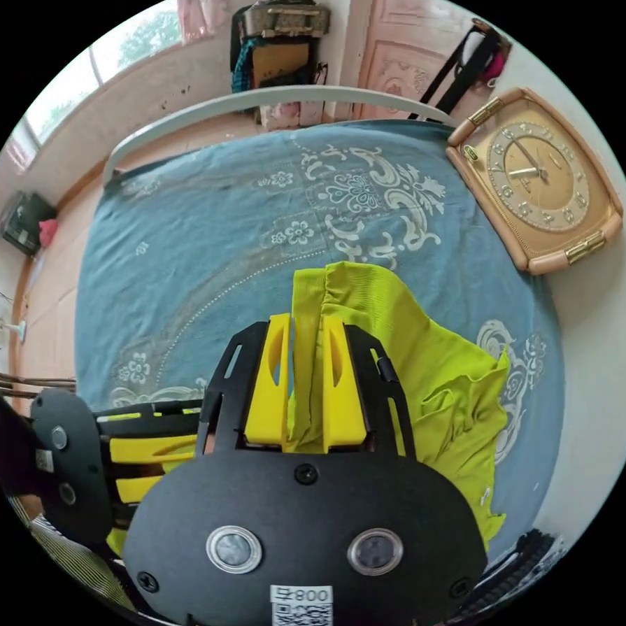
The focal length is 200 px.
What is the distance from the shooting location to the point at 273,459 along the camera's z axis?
4.5 centimetres

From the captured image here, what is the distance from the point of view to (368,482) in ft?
0.13

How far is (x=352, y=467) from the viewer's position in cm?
4.4

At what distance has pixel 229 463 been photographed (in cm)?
4.2

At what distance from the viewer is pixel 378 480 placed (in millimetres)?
40

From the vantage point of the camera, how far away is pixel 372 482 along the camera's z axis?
1.57 inches
